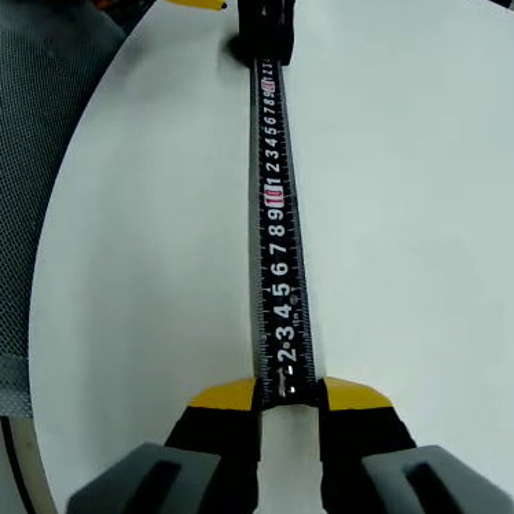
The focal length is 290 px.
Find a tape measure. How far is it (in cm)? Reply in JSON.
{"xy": [282, 351], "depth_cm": 11.6}
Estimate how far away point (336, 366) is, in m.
0.131
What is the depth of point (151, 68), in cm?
22.6
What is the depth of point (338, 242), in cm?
15.5
